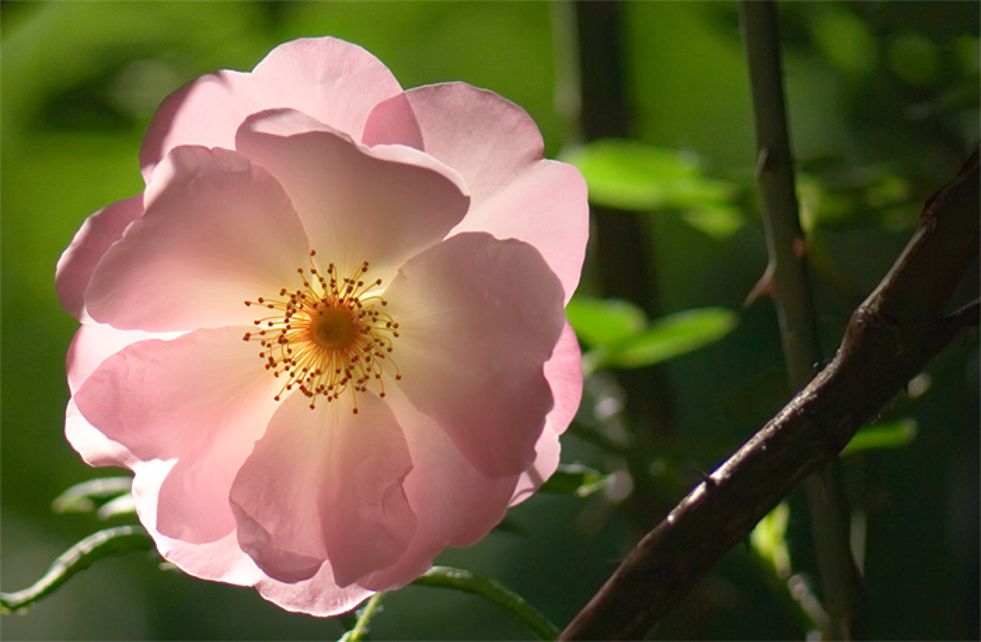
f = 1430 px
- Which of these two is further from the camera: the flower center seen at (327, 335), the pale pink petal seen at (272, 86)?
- The flower center.
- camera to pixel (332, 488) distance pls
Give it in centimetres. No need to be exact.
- Around 21cm.
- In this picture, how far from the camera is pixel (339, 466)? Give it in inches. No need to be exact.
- Around 8in.
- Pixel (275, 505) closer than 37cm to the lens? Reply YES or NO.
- YES.
